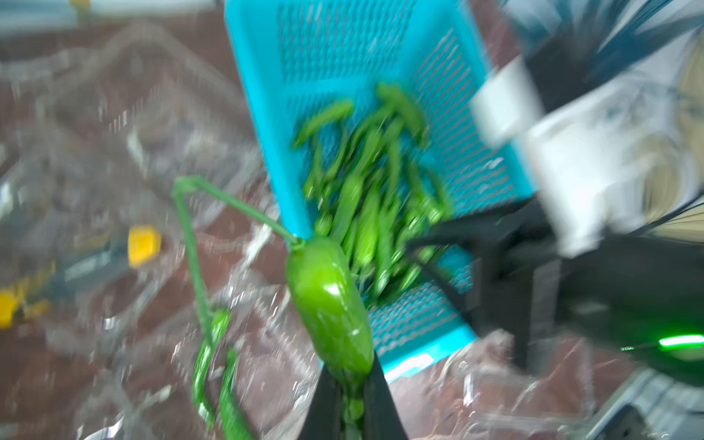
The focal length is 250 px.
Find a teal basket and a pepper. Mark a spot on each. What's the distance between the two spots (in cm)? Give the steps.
Teal basket: pixel (316, 51), depth ≈ 29.9 cm
Pepper: pixel (341, 109), depth ≈ 33.2 cm
Offset across the image ≈ 6.0 cm
Depth offset = 33.2 - 29.9 = 3.3 cm
Straight-line distance = sqrt(offset across the image^2 + depth offset^2) = sqrt(6.0^2 + 3.3^2) = 6.8 cm
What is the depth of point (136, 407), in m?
0.24
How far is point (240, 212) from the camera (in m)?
0.29
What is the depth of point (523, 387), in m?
0.34
